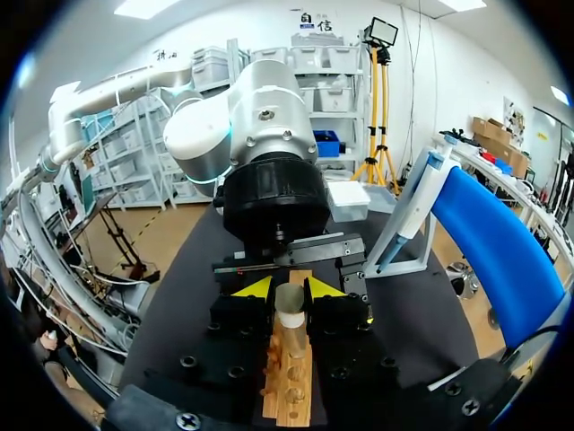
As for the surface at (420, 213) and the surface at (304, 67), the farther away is the surface at (304, 67).
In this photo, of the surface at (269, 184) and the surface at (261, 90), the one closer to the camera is the surface at (269, 184).
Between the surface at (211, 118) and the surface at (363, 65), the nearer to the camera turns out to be the surface at (211, 118).
